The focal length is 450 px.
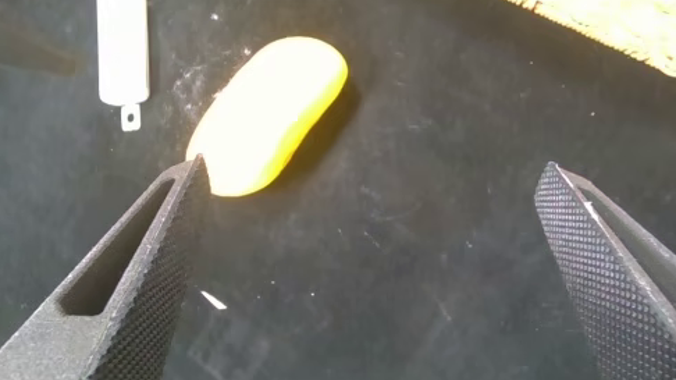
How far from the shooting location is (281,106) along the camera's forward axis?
0.908 ft

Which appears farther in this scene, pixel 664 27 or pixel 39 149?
pixel 39 149

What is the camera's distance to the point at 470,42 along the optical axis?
11.18 inches

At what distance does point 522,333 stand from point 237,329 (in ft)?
0.615

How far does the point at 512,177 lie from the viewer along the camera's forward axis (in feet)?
0.894

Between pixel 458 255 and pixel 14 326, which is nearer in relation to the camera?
pixel 458 255

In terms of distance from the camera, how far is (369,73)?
301 millimetres

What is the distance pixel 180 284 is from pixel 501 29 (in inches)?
9.85

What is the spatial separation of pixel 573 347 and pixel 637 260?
0.199 m

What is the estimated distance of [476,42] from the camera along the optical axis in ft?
0.928

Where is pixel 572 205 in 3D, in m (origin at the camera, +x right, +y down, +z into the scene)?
(0.056, 0.004, 0.108)

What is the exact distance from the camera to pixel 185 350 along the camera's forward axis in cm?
32.6

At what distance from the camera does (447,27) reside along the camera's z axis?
11.35 inches

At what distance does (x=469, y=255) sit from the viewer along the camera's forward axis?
0.277 metres

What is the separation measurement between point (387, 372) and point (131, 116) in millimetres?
266

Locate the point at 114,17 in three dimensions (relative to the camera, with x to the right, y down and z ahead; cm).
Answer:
(-17.2, -13.3, 35.0)

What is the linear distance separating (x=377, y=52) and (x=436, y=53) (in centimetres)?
3.8

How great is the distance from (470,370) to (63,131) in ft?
1.166

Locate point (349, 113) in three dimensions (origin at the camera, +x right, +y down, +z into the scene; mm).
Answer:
(8, -51, 303)

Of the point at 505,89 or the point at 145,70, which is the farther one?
the point at 145,70

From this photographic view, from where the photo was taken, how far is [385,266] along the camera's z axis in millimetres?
290

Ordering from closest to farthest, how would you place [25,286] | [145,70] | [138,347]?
[138,347] → [145,70] → [25,286]

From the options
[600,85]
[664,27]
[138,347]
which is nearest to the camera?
[138,347]
